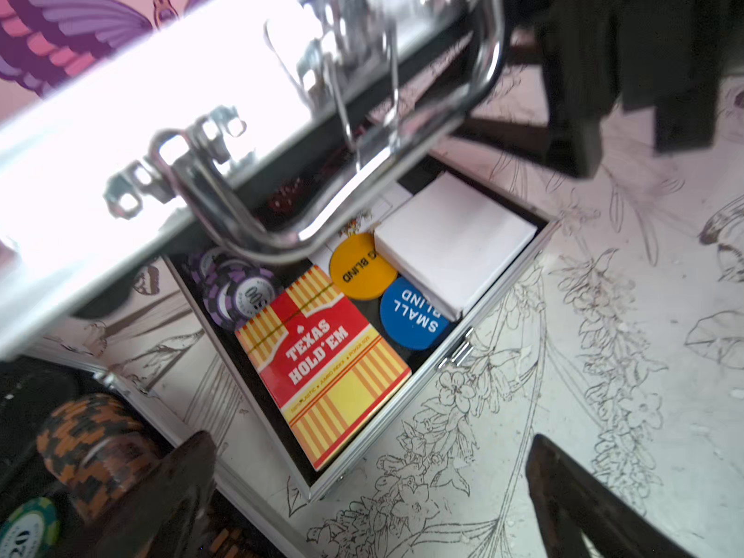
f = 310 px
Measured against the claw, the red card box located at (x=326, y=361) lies left.
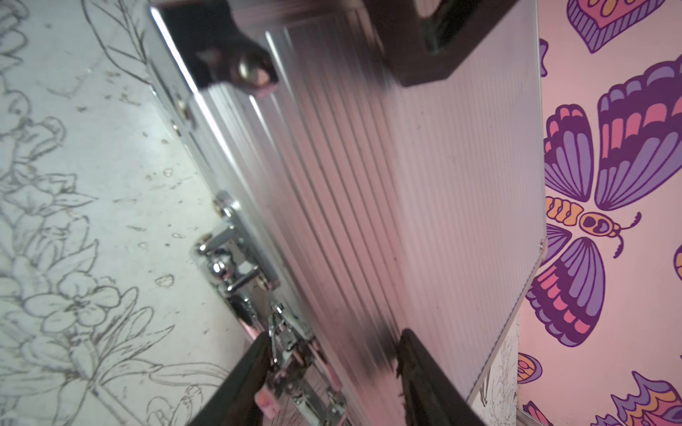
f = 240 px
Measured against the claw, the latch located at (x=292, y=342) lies left.
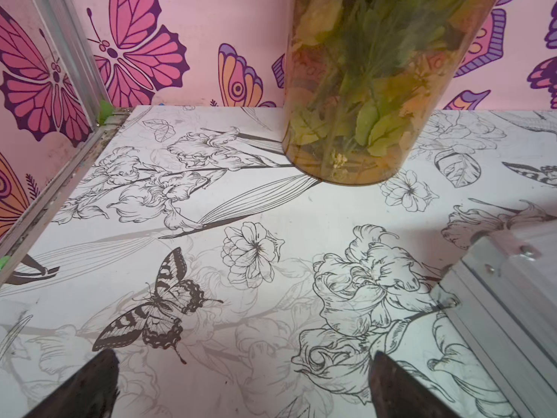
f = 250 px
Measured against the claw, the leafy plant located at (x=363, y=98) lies right.
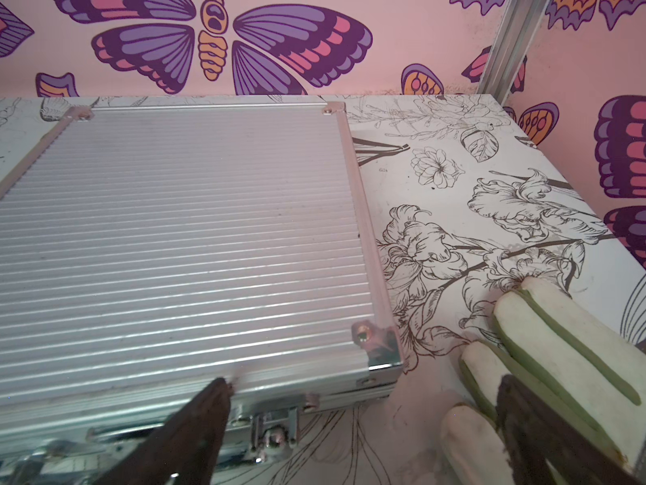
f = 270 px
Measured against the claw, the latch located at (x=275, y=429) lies left.
